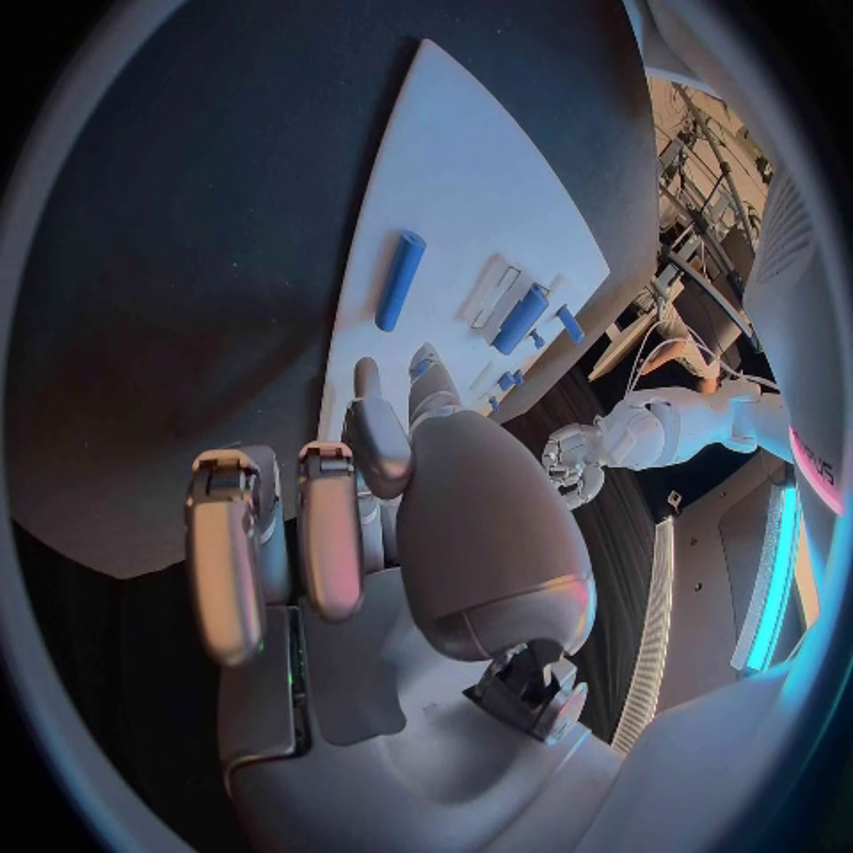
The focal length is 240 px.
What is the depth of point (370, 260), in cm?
11.6
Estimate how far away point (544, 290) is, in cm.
18.7
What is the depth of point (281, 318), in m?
0.116
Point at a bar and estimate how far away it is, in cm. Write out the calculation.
Position in the image: (400, 278)
Edges: (384, 328), (414, 234)
Size in pixels = √((414 − 384)² + (328 − 234)²) = 99 px
Actual size ≈ 4.8 cm
Distance = focal length × actual size ÷ size in pixels = 240 × 4.8 ÷ 99 = 11.6 cm
